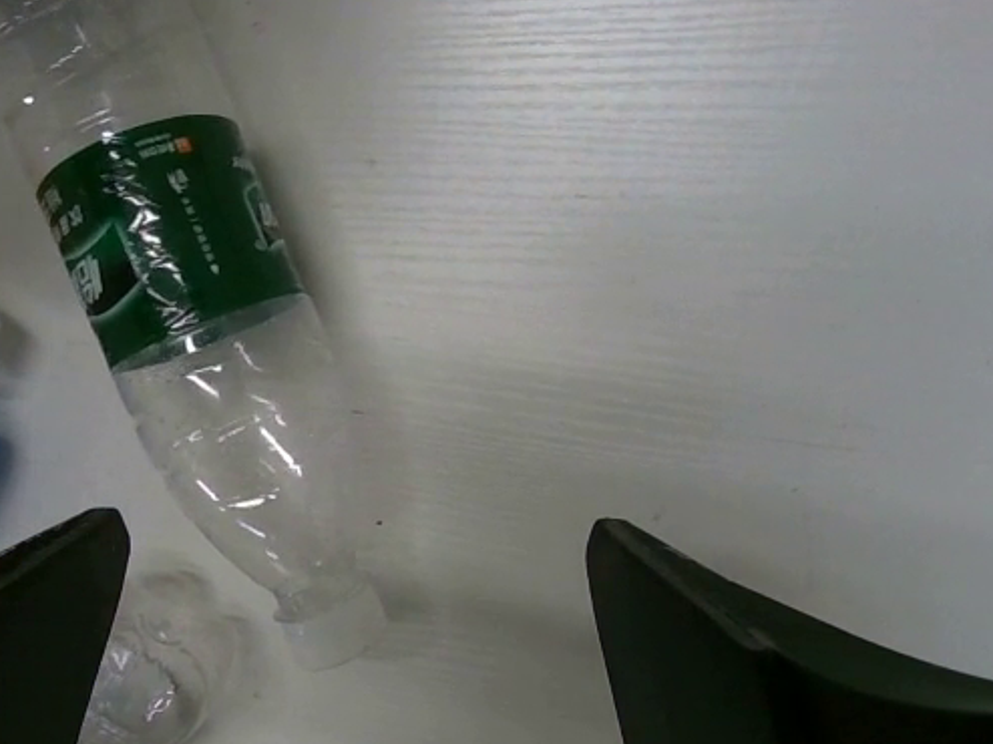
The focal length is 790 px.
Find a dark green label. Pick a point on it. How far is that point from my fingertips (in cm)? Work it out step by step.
Where the fingertips would meet: pixel (355, 536), depth ≈ 14.9 cm
Dark green label: pixel (161, 220), depth ≈ 21.2 cm
Forward = object depth - fingertip depth = 21.2 - 14.9 = 6.3 cm
Right of the fingertips ≈ -5.5 cm
Down from the fingertips ≈ -7.8 cm
Total distance = √(forward² + right² + down²) = √(6.3² + (-5.5)² + (-7.8)²) = 11.4 cm
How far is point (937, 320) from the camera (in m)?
0.214
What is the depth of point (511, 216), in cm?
24.0
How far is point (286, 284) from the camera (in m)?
0.232
